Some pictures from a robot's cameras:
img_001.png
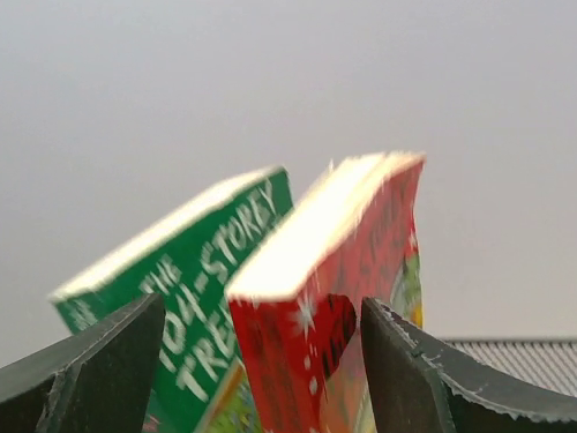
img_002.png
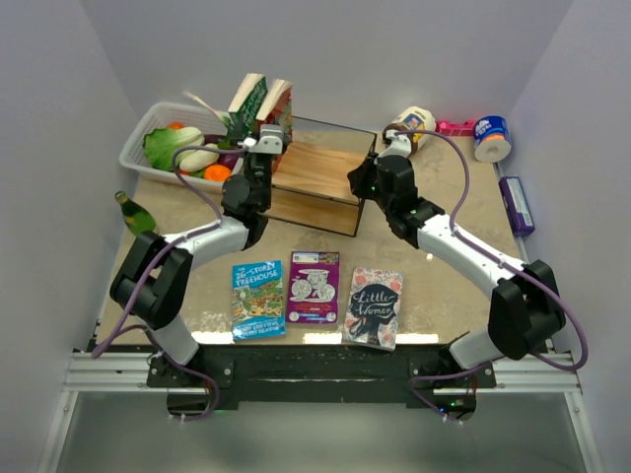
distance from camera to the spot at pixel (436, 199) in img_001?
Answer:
45.1 cm, roughly.
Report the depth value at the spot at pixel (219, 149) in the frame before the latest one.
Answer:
Maybe 45.0 cm.
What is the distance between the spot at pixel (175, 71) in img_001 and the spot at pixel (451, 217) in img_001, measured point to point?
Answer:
They're about 30.6 cm apart.
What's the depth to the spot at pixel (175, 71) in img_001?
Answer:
The spot at pixel (175, 71) in img_001 sits about 42.9 cm away.
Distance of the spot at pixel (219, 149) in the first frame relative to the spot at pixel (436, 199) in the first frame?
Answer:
About 22.2 cm, straight-line.
